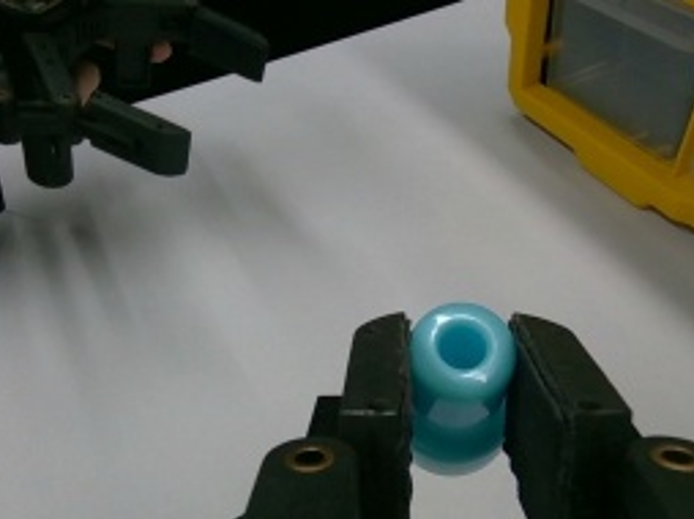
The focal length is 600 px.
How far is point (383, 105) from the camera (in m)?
0.429
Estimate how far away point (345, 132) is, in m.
0.408
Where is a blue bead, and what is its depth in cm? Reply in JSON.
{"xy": [460, 370], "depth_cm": 9.5}
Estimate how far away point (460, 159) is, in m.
0.381
